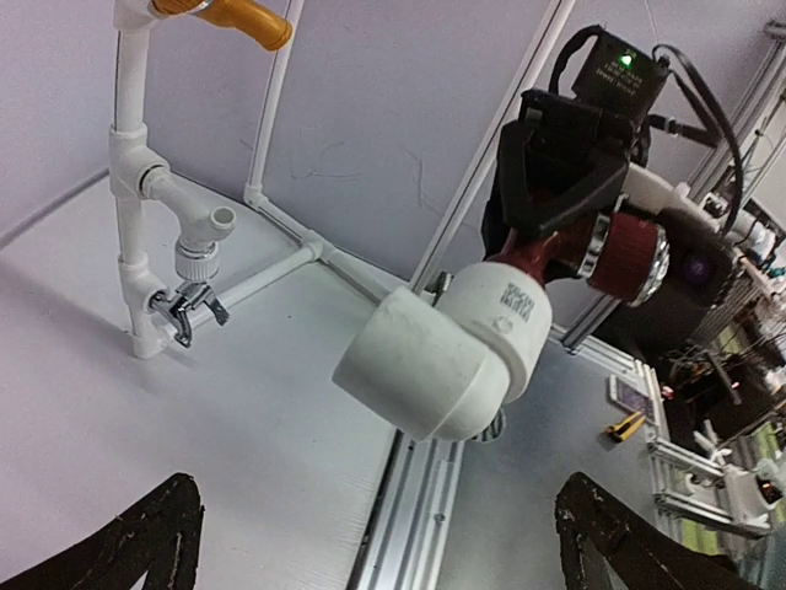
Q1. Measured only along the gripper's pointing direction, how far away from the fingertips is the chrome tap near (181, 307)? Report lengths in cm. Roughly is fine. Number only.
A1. 28

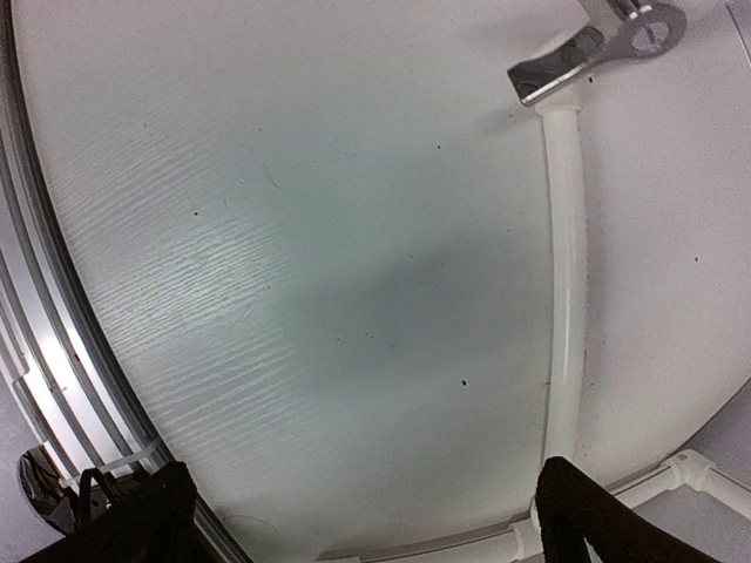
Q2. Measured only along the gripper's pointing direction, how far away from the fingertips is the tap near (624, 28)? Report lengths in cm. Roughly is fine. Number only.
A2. 5

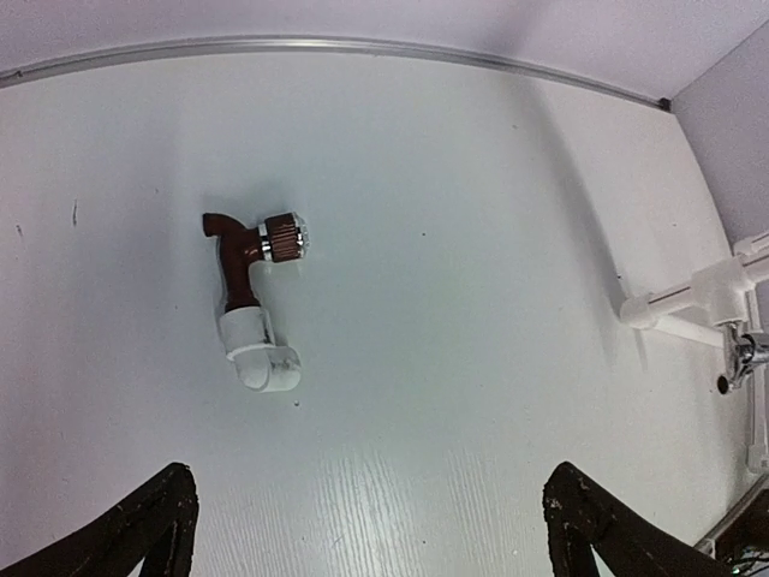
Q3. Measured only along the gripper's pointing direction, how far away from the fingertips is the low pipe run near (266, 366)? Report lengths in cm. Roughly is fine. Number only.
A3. 16

